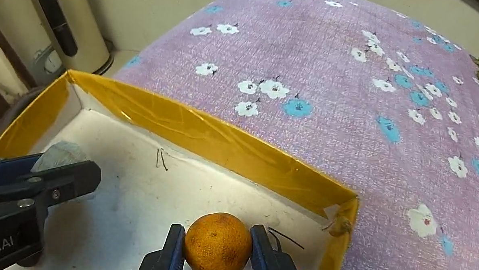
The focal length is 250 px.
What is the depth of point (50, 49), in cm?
137.1
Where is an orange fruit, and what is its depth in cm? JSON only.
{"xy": [217, 250], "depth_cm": 9.6}
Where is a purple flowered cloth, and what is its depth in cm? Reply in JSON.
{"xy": [358, 90], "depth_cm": 19.6}
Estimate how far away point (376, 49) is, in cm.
22.6
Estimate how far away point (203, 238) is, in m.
0.099
